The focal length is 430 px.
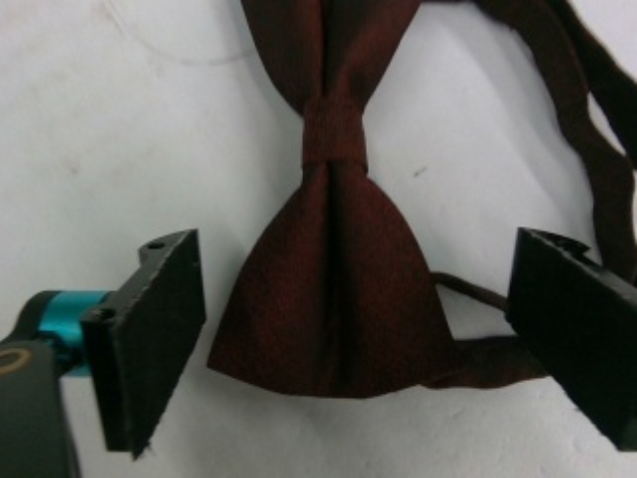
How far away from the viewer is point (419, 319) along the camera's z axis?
97 millimetres

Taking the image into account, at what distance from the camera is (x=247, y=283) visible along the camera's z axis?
3.98 inches

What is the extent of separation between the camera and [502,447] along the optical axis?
0.11 metres

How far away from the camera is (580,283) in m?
0.07

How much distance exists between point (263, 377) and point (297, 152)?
0.06 m

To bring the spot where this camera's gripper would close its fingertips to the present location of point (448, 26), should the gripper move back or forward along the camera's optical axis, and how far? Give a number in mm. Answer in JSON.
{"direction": "forward", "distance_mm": 21}

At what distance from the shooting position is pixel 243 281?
0.10 metres

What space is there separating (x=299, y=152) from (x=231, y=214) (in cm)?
2.6

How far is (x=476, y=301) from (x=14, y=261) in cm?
12.2

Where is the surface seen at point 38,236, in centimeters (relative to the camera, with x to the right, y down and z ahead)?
(-7.3, -0.1, 11.1)

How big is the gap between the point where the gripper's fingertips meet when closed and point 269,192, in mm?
28

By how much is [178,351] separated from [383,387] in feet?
0.15

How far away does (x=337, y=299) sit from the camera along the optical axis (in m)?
0.10

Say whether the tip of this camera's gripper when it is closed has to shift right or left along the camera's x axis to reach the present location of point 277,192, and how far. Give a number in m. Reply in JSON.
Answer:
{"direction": "left", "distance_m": 0.018}

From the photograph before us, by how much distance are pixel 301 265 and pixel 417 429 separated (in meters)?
0.05

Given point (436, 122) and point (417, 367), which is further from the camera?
point (436, 122)

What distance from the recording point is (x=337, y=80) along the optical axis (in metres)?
0.10

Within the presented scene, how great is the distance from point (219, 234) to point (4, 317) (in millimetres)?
57

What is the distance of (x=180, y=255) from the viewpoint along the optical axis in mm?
82

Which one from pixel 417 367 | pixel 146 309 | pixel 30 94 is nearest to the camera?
pixel 146 309

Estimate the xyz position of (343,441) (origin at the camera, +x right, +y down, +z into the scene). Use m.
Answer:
(0.006, 0.051, 0.110)

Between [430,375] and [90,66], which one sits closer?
[430,375]

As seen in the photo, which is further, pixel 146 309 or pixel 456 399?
pixel 456 399

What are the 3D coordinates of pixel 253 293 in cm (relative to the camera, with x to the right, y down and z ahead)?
(-1.5, 1.3, 10.0)

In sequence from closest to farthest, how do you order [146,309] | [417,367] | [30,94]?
[146,309]
[417,367]
[30,94]

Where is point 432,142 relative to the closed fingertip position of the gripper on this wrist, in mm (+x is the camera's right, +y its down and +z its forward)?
(27, -34, 14)

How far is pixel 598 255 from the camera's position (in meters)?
0.12
